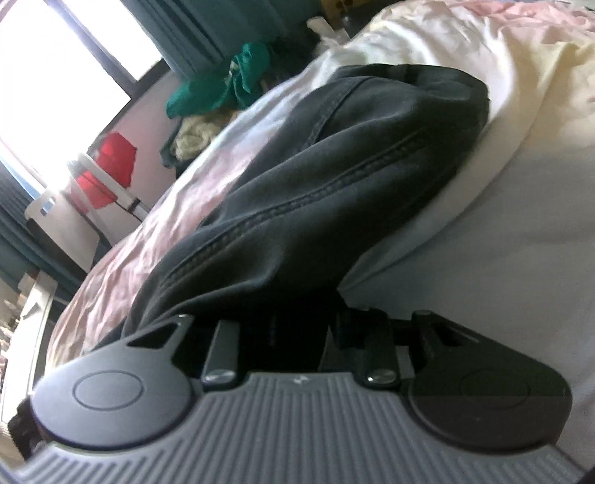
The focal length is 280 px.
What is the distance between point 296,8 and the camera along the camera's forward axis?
1.096 metres

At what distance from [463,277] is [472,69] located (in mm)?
278

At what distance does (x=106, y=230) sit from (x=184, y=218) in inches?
39.79

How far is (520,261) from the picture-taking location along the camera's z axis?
129 mm

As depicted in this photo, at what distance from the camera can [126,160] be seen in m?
1.034

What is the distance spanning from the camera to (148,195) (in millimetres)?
1322

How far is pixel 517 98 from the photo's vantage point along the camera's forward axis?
193 millimetres

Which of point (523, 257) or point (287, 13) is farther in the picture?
point (287, 13)

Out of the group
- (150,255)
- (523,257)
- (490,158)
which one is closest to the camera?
(523,257)

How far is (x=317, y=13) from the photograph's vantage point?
113.8 centimetres

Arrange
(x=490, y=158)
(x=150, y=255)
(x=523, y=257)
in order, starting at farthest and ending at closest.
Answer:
(x=150, y=255)
(x=490, y=158)
(x=523, y=257)

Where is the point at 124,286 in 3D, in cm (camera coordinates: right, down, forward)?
(-29.1, 8.8, 37.5)

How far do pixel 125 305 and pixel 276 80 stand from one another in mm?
949

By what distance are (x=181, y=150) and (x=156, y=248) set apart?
3.093ft

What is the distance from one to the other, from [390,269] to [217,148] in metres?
0.348

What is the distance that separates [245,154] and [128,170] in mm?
1008

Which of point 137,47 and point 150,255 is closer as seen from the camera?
point 150,255

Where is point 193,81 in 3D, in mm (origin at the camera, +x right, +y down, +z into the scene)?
(-524, -721, 1103)

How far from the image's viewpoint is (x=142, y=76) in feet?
3.892

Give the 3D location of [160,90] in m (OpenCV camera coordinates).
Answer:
(-0.755, -0.752, 1.186)

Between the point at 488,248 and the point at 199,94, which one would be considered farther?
the point at 199,94

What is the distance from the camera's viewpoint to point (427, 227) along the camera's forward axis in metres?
0.175

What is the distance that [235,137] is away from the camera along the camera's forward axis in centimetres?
40.7
